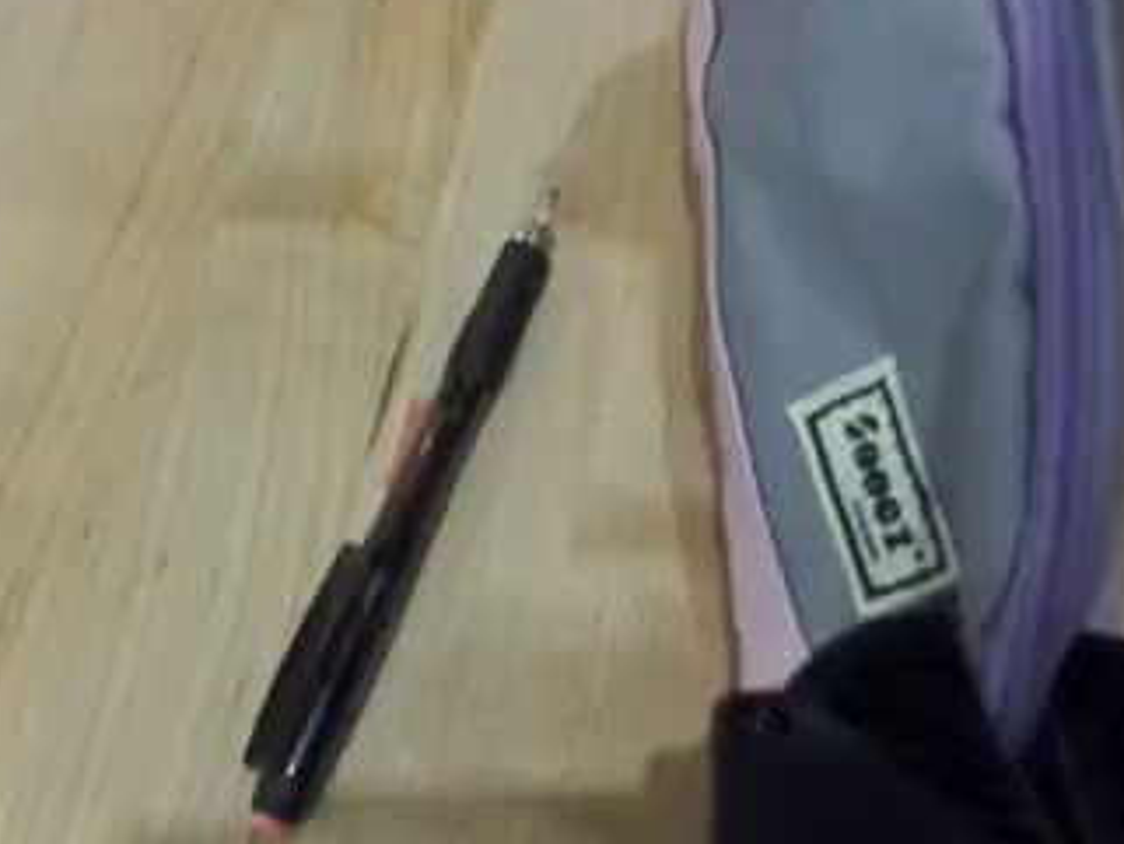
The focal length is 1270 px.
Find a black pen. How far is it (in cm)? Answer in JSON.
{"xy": [323, 681], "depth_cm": 23.9}
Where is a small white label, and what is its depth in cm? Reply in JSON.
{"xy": [852, 414], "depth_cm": 20.8}
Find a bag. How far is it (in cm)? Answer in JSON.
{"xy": [915, 61], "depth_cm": 19.9}
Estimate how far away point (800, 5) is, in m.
0.212
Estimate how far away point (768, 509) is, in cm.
21.9
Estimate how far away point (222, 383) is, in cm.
26.5
